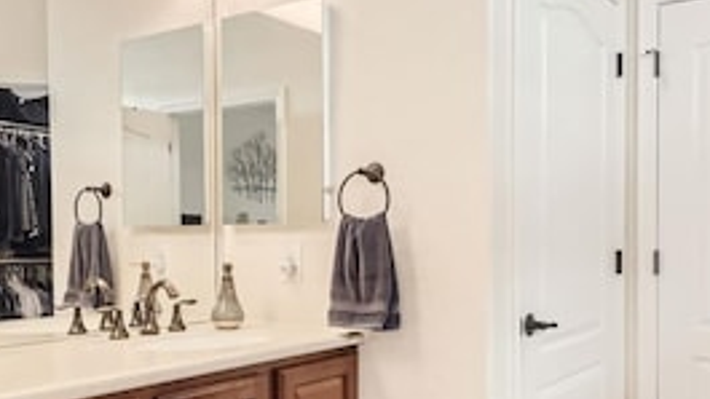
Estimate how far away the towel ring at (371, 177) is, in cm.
223.8
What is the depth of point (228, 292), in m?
2.410
